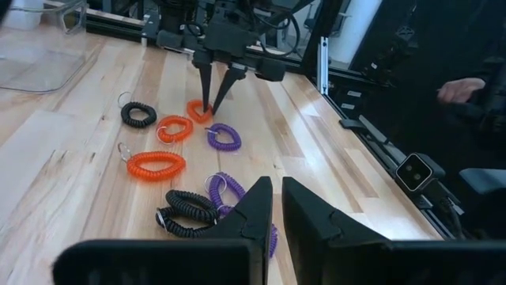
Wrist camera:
Operator: Trimming the image upward from its lower edge, which of the black spring keychain located at column 204, row 214 or the purple spring keychain located at column 218, row 127 is the last to be trimmed off?
Robot: the purple spring keychain
Operator: If I add a logo on one half, which half makes it overlap the orange-red coiled keychain located at column 155, row 157, right or left?
Robot: left
Operator: Moving the purple spring keychain located at column 218, row 127 and the black spring keychain located at column 204, row 214 only sideways so that one eclipses the other as seen from the camera, which gets eclipsed, the purple spring keychain located at column 218, row 127 or the black spring keychain located at column 204, row 214?
Robot: the purple spring keychain
Operator: Seen from the camera, does reaching the black coil located at column 137, row 123 from its left put the hand between the purple spring keychain located at column 218, row 127 and the black coil located at column 137, row 123?
Robot: no
Operator: If the black coil located at column 137, row 123 and the purple spring keychain located at column 218, row 127 traded places, would the purple spring keychain located at column 218, row 127 then be on the right or left of the black coil located at column 137, row 123 in the photo?
Robot: left
